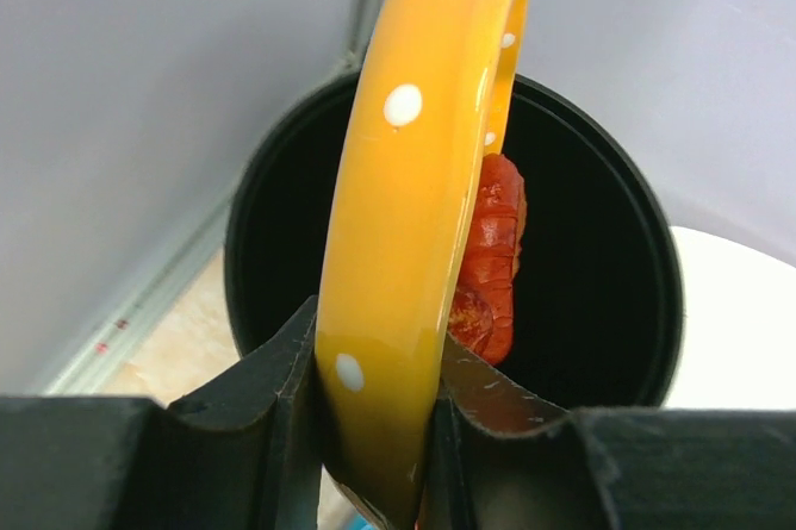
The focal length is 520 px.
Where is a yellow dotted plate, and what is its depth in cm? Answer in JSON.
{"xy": [428, 119], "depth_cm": 7.7}
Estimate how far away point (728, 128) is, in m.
0.479
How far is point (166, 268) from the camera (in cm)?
50.5
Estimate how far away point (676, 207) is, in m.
0.590
